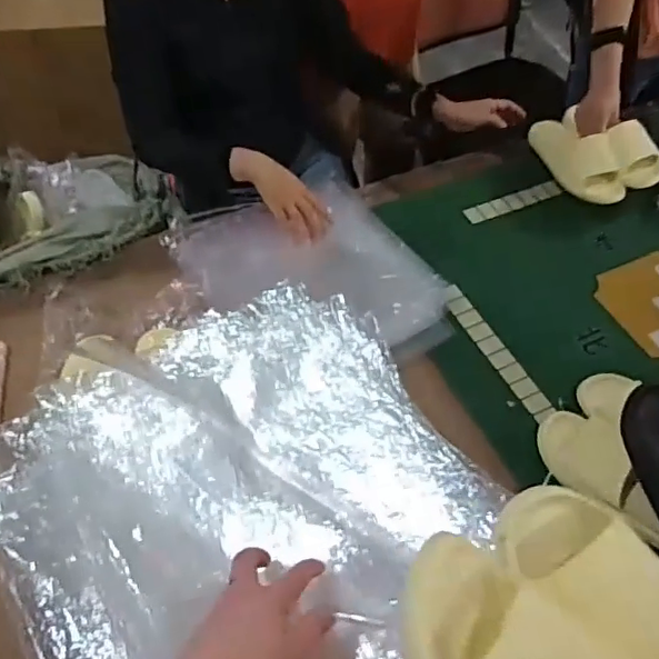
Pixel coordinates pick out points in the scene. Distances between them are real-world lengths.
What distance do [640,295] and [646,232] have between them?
0.162 metres

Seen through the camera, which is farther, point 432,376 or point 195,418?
point 432,376

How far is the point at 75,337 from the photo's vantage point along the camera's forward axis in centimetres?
103.7

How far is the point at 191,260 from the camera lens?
45.32 inches

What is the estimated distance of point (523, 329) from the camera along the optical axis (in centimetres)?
110.6

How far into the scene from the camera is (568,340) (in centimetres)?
107.1

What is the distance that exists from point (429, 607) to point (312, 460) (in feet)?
0.971

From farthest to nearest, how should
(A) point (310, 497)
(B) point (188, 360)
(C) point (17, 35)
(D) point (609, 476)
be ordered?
(C) point (17, 35), (D) point (609, 476), (B) point (188, 360), (A) point (310, 497)

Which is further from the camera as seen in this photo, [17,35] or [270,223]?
[17,35]

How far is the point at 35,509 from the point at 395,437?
333 millimetres

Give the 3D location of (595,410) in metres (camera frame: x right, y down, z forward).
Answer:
(0.414, 0.130, 0.944)

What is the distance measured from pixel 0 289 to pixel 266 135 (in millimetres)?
605

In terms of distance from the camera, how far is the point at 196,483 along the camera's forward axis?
0.593 m

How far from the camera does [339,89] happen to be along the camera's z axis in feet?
4.858

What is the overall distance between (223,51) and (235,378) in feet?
2.686

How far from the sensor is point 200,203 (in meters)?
1.347

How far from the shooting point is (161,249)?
1224 millimetres

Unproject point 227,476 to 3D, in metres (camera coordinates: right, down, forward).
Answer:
(-0.096, 0.144, 0.599)

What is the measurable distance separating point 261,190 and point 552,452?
0.696 m

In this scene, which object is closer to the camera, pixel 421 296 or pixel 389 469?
pixel 389 469

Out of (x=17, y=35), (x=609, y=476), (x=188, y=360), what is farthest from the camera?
(x=17, y=35)

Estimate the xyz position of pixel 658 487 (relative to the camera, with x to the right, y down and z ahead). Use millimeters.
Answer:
(441, 214, 799)

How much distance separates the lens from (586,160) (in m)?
1.281
